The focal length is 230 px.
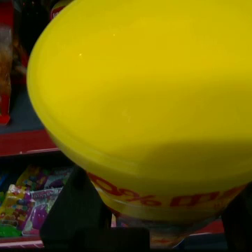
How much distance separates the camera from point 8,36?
49.8cm

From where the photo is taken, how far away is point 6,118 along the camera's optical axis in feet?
1.421

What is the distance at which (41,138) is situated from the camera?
15.92 inches

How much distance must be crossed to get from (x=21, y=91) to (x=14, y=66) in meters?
0.076

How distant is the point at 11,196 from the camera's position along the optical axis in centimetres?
79.7

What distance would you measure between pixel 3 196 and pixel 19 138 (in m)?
0.521

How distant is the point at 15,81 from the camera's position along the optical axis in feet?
1.735

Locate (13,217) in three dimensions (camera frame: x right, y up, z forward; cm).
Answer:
(-35.3, -29.3, 74.4)

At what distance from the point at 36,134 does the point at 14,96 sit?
134 mm

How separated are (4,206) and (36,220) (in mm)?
146

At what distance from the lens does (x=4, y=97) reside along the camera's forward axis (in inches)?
17.93

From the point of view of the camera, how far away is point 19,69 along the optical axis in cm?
53.3

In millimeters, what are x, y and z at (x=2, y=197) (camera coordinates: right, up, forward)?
(-425, -250, 818)

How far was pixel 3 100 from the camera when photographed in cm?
45.0

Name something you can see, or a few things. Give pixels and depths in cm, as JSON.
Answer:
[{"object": "packets", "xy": [19, 207], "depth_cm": 76.9}]
